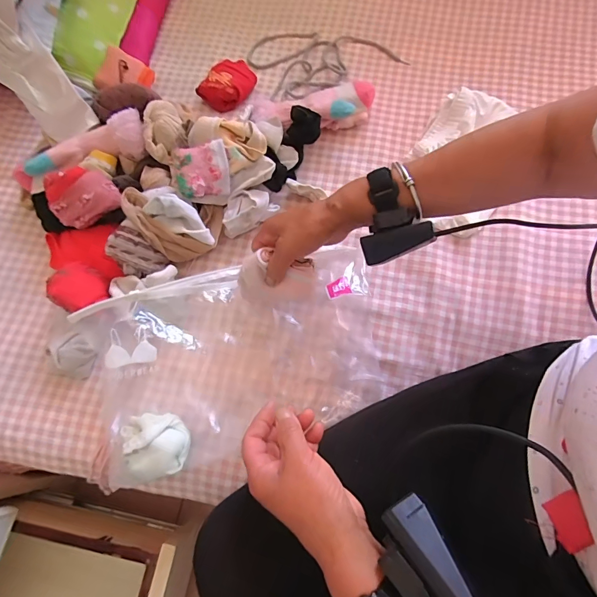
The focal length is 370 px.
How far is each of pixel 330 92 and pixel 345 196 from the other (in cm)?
29.9

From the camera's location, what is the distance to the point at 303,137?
1.810 feet

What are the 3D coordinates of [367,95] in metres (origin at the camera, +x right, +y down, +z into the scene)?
(0.106, -0.311, 0.566)

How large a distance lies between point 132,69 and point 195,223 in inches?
12.31

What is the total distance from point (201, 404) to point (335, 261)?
26.2 centimetres

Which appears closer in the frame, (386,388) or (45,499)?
(386,388)

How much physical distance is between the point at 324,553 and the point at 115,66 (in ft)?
2.26

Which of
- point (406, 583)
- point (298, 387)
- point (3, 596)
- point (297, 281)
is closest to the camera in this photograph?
point (406, 583)

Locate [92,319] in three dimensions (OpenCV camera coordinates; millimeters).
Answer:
(-245, 25, 440)

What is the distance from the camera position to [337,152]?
0.59 metres

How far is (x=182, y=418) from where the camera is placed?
0.47m

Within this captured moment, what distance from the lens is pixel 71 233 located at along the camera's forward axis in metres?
0.52

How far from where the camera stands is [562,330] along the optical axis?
50.1cm

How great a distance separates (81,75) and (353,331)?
58.2 cm

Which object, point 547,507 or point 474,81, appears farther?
point 474,81

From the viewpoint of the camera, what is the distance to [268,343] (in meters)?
0.49

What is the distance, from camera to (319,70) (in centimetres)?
64.0

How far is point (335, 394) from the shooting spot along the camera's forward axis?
0.48m

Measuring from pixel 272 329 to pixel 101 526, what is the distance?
1.330 feet

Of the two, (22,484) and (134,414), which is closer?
(134,414)

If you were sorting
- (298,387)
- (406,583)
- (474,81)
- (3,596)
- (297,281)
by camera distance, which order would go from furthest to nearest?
(474,81), (3,596), (298,387), (297,281), (406,583)

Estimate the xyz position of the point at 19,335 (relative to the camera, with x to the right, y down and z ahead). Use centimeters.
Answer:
(-37.7, 5.1, 49.9)

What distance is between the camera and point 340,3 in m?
0.73
